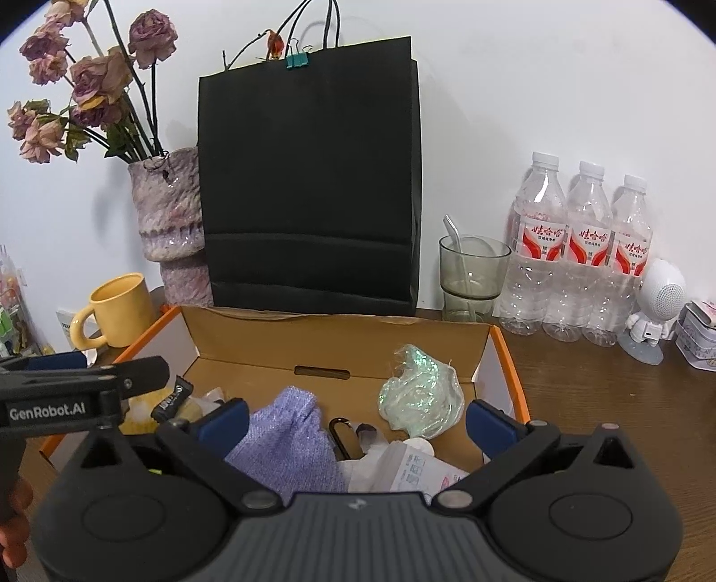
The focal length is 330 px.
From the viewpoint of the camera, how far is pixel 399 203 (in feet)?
0.957

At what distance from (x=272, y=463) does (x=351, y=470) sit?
52mm

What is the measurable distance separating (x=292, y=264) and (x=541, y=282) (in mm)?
293

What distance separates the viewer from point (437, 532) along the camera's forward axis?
0.047 meters

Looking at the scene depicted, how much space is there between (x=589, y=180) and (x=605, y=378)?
0.234 metres

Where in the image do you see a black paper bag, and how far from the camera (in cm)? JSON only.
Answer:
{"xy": [309, 179], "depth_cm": 31.2}

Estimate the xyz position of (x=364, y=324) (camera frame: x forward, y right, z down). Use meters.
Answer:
(0.303, 0.004, 0.002)

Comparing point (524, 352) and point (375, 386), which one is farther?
point (524, 352)

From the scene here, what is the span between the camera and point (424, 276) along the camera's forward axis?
0.440 meters

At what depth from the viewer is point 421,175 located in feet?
1.159

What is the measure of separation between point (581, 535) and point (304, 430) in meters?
0.209

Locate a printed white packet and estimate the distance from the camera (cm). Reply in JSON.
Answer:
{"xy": [412, 470], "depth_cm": 17.1}

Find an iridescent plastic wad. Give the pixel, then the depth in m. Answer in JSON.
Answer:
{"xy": [421, 394], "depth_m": 0.238}

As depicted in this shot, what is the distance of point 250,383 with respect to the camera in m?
0.330

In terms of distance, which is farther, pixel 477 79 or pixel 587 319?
pixel 587 319

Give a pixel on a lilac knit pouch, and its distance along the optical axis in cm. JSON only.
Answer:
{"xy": [287, 443], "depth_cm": 21.7}

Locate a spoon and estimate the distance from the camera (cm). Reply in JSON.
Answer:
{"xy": [453, 230], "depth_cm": 40.7}

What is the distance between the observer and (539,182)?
31.4cm

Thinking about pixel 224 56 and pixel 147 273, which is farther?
pixel 147 273

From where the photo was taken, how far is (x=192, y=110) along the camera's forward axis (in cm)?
39.8

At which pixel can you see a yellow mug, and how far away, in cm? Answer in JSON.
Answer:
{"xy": [119, 309], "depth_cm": 36.4}

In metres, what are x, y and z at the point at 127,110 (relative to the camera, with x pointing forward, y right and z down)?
(0.268, -0.282, -0.257)

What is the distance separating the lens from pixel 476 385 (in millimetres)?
309
